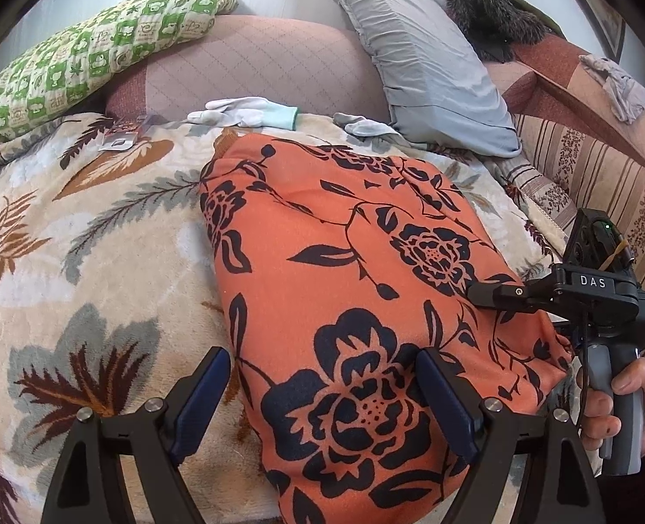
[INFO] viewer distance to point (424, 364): 3.9in
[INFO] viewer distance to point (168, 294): 6.2in
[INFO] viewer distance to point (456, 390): 3.0in
